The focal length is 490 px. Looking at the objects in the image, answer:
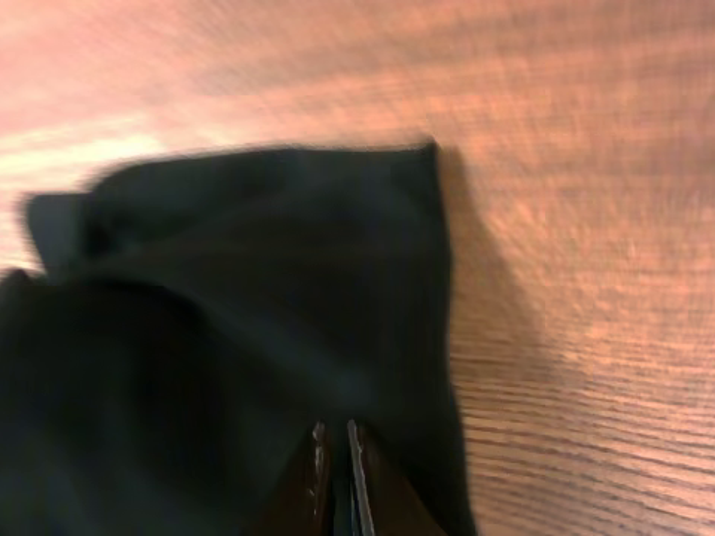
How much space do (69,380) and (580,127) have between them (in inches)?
7.35

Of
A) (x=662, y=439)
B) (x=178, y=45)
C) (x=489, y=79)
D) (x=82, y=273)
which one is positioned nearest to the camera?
(x=662, y=439)

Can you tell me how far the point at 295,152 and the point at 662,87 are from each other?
0.367 ft

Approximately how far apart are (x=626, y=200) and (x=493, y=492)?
90mm

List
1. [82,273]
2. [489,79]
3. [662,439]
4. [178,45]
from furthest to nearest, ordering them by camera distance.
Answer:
[178,45] > [82,273] > [489,79] > [662,439]

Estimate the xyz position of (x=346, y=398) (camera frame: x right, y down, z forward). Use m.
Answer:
(-0.003, 0.040, 0.147)

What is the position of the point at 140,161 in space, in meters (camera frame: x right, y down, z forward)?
(-0.088, -0.043, 0.195)

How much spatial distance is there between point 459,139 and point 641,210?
2.20 inches

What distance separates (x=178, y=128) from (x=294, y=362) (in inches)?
4.33

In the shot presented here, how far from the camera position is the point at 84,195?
0.192m

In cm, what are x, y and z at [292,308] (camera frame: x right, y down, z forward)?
(-2.0, 1.3, 15.1)

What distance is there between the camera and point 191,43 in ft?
0.648

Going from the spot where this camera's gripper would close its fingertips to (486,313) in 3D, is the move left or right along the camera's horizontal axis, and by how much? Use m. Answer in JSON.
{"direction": "right", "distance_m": 0.040}

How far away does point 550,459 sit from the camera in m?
0.133

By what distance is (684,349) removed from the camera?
0.125 m

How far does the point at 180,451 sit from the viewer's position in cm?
16.0

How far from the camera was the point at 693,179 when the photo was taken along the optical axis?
129mm

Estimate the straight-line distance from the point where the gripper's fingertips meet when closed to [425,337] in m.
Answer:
0.055

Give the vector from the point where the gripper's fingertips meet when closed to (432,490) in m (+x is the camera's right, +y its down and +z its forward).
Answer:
(0.023, 0.030, 0.045)

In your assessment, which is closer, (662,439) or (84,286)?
(662,439)

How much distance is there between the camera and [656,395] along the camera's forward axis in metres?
0.126

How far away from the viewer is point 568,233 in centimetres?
13.9

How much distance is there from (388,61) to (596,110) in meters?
0.069

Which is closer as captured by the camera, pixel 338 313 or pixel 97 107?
pixel 338 313

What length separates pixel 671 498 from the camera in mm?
123

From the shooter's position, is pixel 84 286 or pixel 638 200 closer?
pixel 638 200

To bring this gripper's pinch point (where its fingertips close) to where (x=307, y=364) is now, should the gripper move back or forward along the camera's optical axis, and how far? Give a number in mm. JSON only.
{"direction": "forward", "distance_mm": 56}
